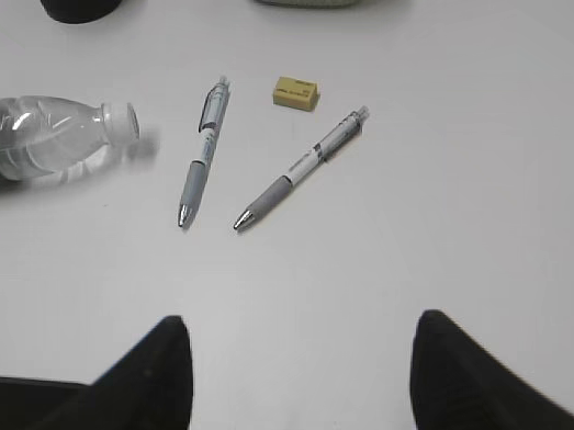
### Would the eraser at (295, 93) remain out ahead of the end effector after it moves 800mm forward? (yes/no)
No

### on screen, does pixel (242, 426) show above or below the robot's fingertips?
Below

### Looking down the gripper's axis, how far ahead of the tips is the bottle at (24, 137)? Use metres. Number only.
0.277

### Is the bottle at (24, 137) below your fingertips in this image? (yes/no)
No

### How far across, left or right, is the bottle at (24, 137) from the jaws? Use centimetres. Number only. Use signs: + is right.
-18.7

